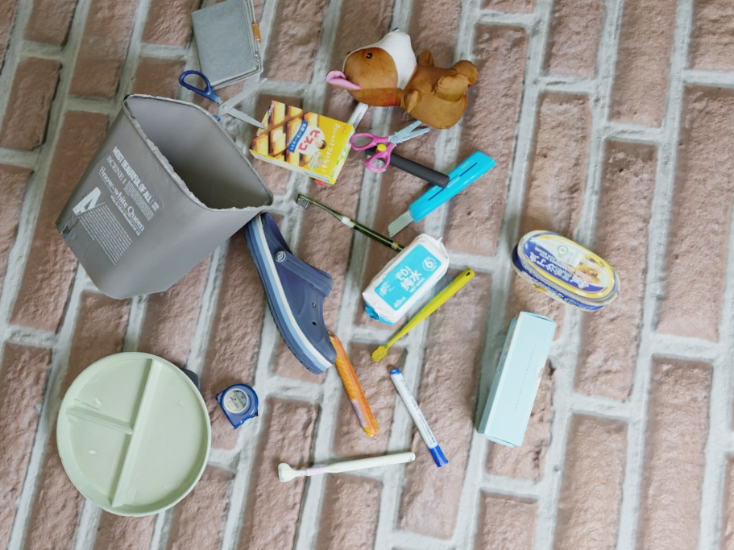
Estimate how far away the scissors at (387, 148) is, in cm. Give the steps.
Edge pixels: (350, 145), (430, 128)
Actual size across the line of sight ≈ 11.9 cm
Size in pixels = sqrt((430 - 350)^2 + (145 - 128)^2) = 82 px
Focal length ≈ 740 px
Depth = focal length * actual size / size in pixels = 740 * 11.9 / 82 = 107.4 cm
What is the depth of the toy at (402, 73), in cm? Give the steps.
Edge pixels: (347, 55), (466, 106)
Actual size across the line of sight ≈ 18.7 cm
Size in pixels = sqrt((466 - 347)^2 + (106 - 55)^2) = 129 px
Depth = focal length * actual size / size in pixels = 740 * 18.7 / 129 = 107.3 cm
